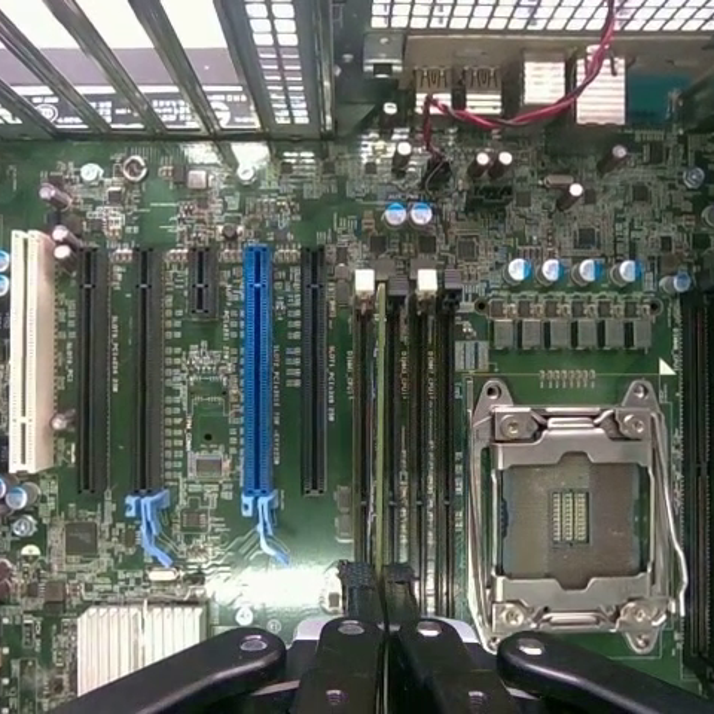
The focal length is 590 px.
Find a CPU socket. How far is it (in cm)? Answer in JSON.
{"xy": [576, 551], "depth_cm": 21.9}
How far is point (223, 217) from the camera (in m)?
0.223
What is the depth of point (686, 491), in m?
0.221
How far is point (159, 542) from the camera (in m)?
0.220
